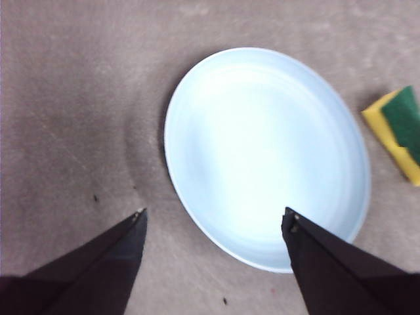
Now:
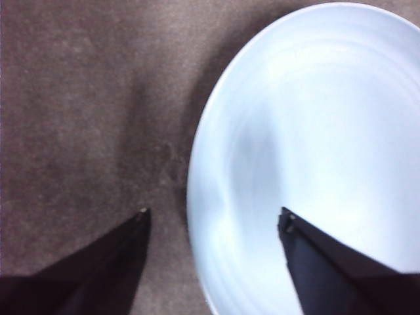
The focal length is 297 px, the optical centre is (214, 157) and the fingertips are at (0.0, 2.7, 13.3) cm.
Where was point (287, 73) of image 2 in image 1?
[216, 90]
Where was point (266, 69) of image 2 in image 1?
[202, 88]
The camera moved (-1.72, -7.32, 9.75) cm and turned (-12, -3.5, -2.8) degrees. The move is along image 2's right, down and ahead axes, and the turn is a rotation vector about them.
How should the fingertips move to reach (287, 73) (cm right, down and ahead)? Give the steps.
Same point in image 1: (216, 90)
Lens distortion: small
Without the rotation = (216, 90) rotated by (12, 3.5, 2.8) degrees = (240, 21)
Disparity in y = 21 - 73 = -52 px
Pixels from centre = 21 - 157 = -136 px
Depth = (focal length * move down - pixels from centre * move ahead) / disparity = (297 * (-7.32) - (-136) * 9.75) / (-52) = (-2174.04 - (-1326)) / (-52) = -848.04 / (-52) = 16.3 cm
Right of the camera = (x - centre x) * depth / focal length = (287 - 214) * 16.3 / 297 = 4.0 cm
Down from the camera = (y - centre y) * depth / focal length = (73 - 157) * 16.3 / 297 = -4.6 cm
Offset = (right, down, depth) - fingertips = (4.0, -4.6, 16.3) - (0.0, 2.7, 13.3) = (4.0, -7.3, 3.0) cm
If I closed now, would that point be between the fingertips? no
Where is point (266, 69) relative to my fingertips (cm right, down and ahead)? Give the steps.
Same point in image 1: (202, 88)
Lens distortion: small
Without the rotation = (202, 88) rotated by (12, 3.5, 2.8) degrees = (225, 18)
Disparity in y = 18 - 69 = -51 px
Pixels from centre = 18 - 157 = -139 px
Depth = (focal length * move down - pixels from centre * move ahead) / disparity = (297 * (-7.32) - (-139) * 9.75) / (-51) = (-2174.04 - (-1355.25)) / (-51) = -818.79 / (-51) = 16.1 cm
Right of the camera = (x - centre x) * depth / focal length = (266 - 214) * 16.1 / 297 = 2.8 cm
Down from the camera = (y - centre y) * depth / focal length = (69 - 157) * 16.1 / 297 = -4.8 cm
Offset = (right, down, depth) - fingertips = (2.8, -4.8, 16.1) - (0.0, 2.7, 13.3) = (2.8, -7.5, 2.8) cm
If I closed now, would that point be between the fingertips? no
